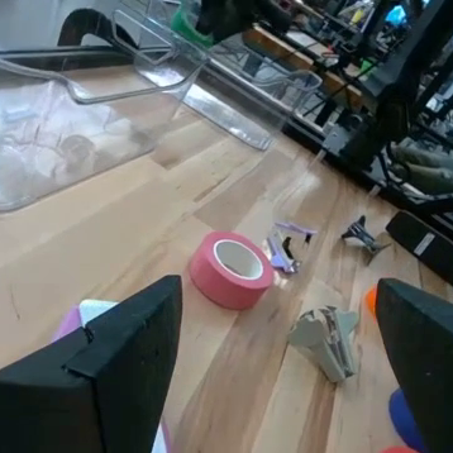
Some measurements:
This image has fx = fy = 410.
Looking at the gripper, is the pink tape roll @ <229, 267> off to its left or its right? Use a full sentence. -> To bring the tool in line with the pink tape roll @ <229, 267>, nudge it left.
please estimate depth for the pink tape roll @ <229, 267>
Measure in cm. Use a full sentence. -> The camera sees the pink tape roll @ <229, 267> at a depth of 32.1 cm.
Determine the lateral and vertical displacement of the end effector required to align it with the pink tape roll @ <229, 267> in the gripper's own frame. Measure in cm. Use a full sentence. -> The sideways and vertical offset from the gripper's axis to the pink tape roll @ <229, 267> is 2.3 cm to the left and 8.0 cm down.
